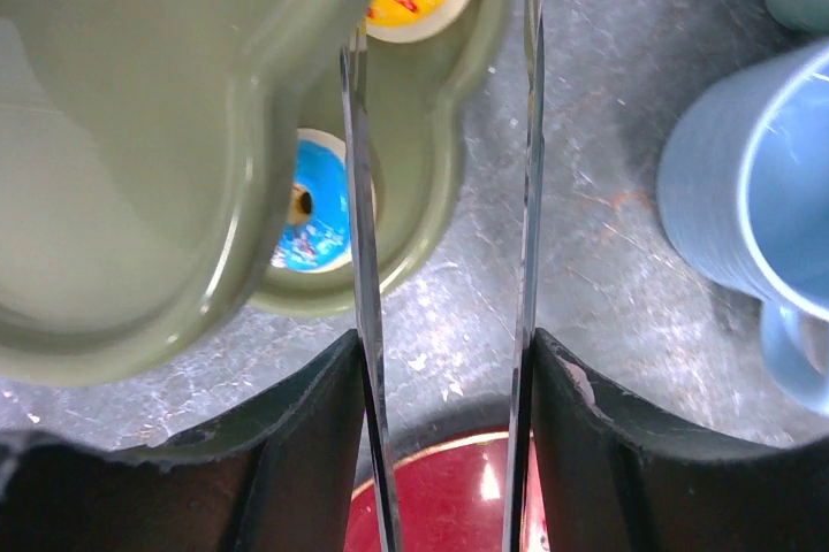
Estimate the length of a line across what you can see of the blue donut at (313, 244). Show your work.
True size ~ 5.7 cm
Edge pixels: (308, 270), (332, 153)
Size in pixels = sqrt((332 - 308)**2 + (270 - 153)**2) = 119 px
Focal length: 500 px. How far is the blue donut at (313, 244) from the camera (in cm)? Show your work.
Depth = focal length * true size / size in pixels = 500 * 5.7 / 119 = 23.9 cm
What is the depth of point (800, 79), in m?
0.142
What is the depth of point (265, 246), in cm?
12.8
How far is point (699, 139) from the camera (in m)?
0.186
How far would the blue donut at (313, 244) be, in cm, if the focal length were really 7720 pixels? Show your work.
Depth = focal length * true size / size in pixels = 7720 * 5.7 / 119 = 369.8 cm
